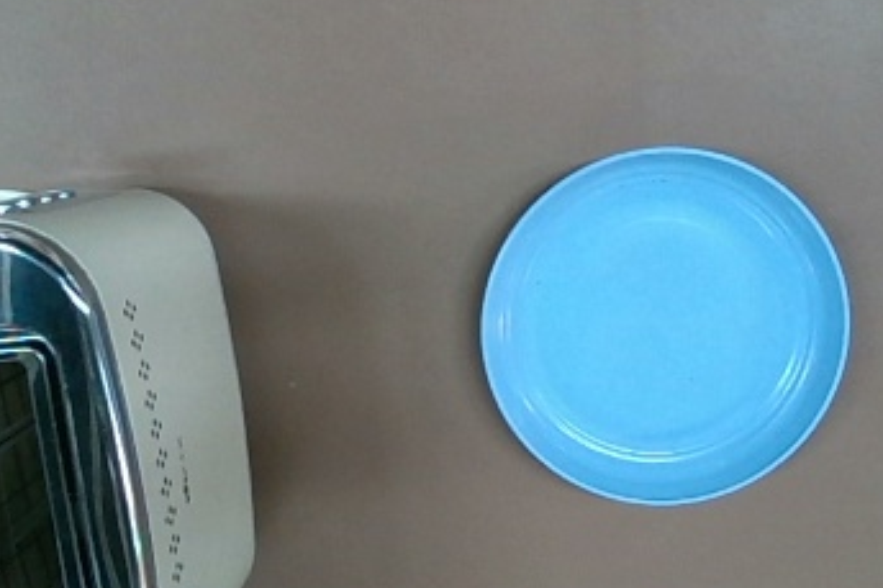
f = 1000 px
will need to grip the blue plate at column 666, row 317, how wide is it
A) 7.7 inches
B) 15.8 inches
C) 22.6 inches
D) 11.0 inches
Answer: A)
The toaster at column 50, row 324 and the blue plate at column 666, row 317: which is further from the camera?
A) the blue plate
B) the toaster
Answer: A)
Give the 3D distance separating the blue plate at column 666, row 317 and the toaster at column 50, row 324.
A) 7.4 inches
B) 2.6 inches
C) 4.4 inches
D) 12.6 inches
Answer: D)
